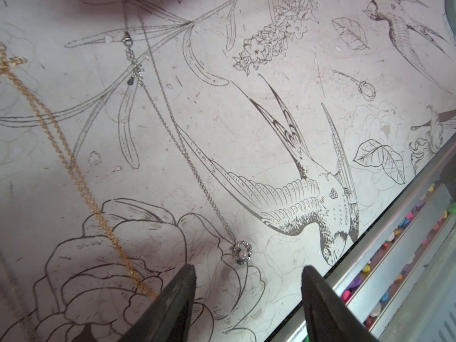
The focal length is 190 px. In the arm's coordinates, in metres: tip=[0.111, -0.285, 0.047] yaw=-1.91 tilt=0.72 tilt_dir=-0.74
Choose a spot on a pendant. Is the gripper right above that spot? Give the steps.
Pendant: pixel (242, 251)
Going straight down, the gripper lands at: (231, 256)
Error right in the picture ≈ 0.008 m
Error up in the picture ≈ 0.003 m
Picture right, in the arm's axes = (cos(yaw), sin(yaw)) = (cos(-1.91), sin(-1.91)) = (-0.333, -0.943)
Picture up, in the arm's axes = (-sin(yaw), cos(yaw)) = (0.943, -0.333)
Move = error right × picture right + error up × picture up = 0.008 × (-0.333, -0.943) + 0.003 × (0.943, -0.333) = (0.000, -0.009) m
New position = tip + move = (0.111, -0.285) + (0.000, -0.009) = (0.111, -0.294) m
Length of the move = √(0.000² + (-0.009)²) = 0.009 m
Lined up (within 0.02 m)? 0.009 < 0.02, so yes
